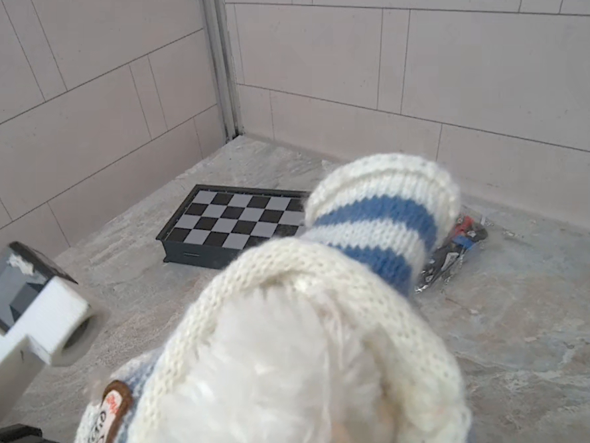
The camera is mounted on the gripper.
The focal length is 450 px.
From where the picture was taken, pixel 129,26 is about 28.3 inches away.
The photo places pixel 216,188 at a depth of 25.6 inches.
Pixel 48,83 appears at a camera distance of 25.3 inches.
